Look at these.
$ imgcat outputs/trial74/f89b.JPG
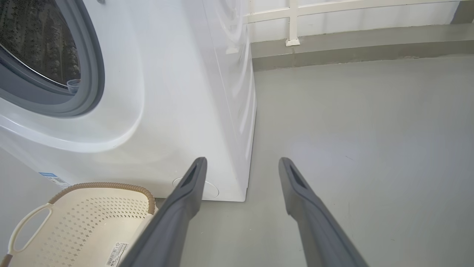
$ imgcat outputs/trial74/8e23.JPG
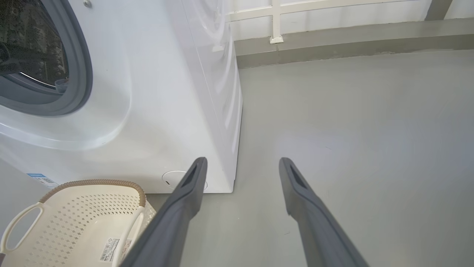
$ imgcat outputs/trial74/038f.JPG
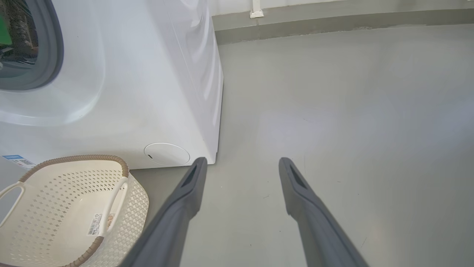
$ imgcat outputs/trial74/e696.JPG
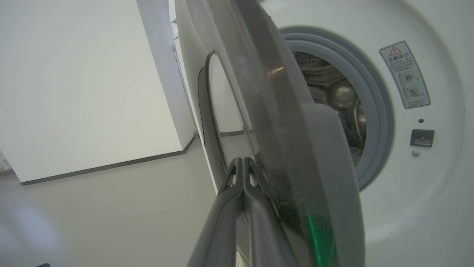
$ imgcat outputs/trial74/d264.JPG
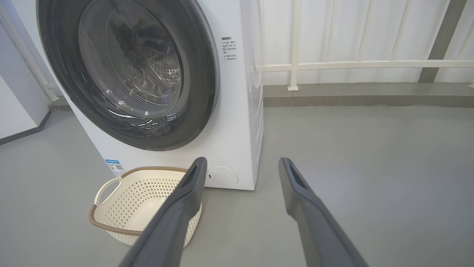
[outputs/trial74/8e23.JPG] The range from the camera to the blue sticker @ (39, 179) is 0.483 meters.
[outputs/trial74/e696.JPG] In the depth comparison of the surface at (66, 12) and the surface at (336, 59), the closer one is the surface at (336, 59).
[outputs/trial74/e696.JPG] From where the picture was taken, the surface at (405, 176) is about 0.229 meters away.
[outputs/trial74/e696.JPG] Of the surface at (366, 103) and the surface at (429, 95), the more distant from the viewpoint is the surface at (366, 103).
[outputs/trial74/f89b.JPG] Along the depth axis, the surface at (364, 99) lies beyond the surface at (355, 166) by 0.183 meters.
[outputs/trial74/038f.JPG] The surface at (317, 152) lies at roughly 0.472 meters from the camera.
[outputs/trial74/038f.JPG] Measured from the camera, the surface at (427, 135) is 0.457 meters away.
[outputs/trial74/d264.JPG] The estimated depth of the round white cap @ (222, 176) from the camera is 0.603 meters.
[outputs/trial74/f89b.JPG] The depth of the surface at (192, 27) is 0.178 meters.
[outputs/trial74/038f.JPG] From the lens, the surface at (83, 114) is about 0.334 meters away.
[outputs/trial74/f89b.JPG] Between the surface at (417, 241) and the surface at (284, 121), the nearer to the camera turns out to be the surface at (417, 241).
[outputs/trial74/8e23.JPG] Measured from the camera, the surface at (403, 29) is 0.864 meters away.
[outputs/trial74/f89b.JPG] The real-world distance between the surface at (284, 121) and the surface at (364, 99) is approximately 0.300 meters.
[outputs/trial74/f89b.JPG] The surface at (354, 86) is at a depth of 0.716 meters.
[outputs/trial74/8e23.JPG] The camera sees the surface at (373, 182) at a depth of 0.429 meters.
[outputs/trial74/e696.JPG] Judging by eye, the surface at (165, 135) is 1.511 meters from the camera.
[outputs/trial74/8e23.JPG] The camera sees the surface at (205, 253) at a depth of 0.382 meters.
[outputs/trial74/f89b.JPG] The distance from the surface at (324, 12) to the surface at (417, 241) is 0.901 meters.
